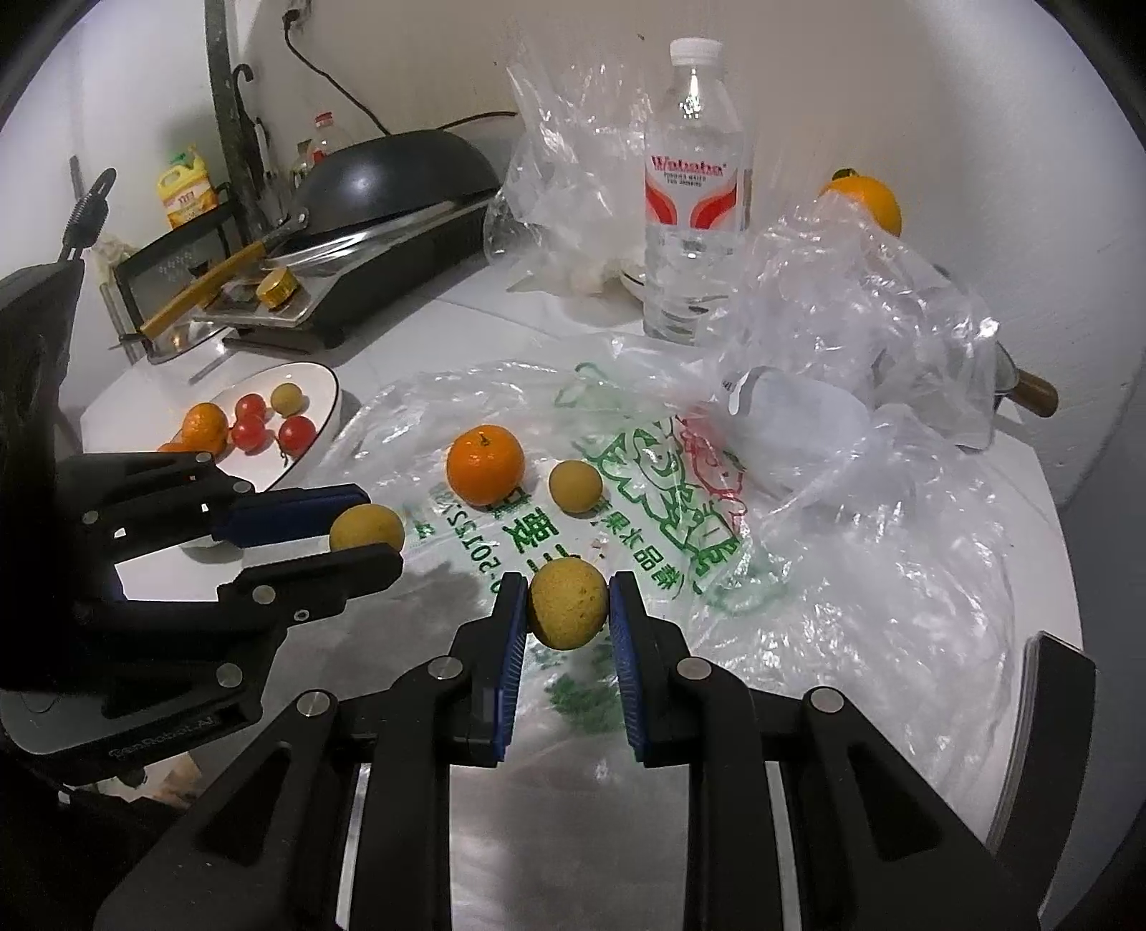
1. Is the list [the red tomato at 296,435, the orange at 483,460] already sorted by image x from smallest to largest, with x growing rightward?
yes
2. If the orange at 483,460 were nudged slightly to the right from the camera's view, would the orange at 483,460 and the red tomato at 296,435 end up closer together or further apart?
further apart
